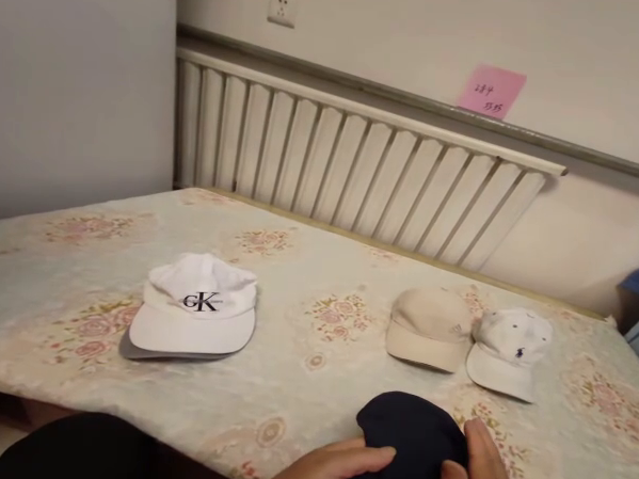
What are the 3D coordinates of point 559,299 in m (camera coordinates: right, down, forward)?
(0.846, 0.280, 1.048)

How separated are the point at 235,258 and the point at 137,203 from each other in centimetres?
39.5

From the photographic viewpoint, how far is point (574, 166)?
87.7cm

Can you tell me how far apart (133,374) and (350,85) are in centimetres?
104.0

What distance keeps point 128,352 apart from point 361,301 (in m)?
0.441

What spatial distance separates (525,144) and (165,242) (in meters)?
0.984

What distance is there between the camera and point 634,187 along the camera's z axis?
2.736ft

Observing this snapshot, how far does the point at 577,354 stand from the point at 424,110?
0.961 meters

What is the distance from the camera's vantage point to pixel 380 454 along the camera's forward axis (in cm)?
24.2

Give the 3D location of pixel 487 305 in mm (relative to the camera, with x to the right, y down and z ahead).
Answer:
(471, 247, 870)

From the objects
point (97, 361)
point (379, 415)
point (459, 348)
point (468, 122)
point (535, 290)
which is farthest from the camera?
point (535, 290)

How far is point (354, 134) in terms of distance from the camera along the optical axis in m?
1.108

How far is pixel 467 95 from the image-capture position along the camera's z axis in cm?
94.6

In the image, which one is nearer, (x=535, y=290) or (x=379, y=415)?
(x=379, y=415)

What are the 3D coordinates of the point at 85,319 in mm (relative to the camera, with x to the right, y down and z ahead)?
(-354, 171, 606)

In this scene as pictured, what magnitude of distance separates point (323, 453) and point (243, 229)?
867 millimetres

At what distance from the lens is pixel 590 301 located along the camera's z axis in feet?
3.331

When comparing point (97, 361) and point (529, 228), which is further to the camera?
point (529, 228)

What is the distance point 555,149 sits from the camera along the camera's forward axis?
865 mm

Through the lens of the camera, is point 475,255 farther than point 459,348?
Yes

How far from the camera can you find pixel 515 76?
917mm

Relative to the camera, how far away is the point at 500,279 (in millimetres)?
1118

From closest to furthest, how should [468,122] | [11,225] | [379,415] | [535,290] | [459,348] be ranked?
1. [379,415]
2. [459,348]
3. [11,225]
4. [468,122]
5. [535,290]
